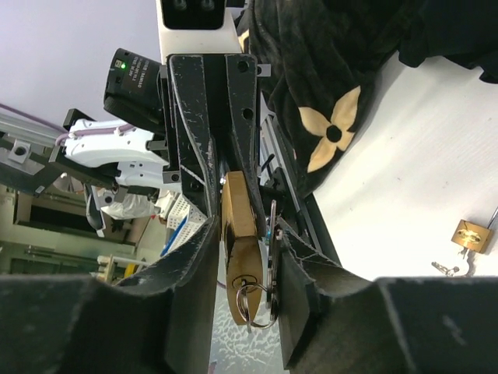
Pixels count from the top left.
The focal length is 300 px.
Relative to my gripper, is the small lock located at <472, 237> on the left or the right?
Right.

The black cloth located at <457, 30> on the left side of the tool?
Nope.

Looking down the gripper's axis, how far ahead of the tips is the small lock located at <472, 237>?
0.072 m.

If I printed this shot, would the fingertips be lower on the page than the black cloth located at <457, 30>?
Yep.

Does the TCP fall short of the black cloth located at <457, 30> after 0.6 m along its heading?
Nope.

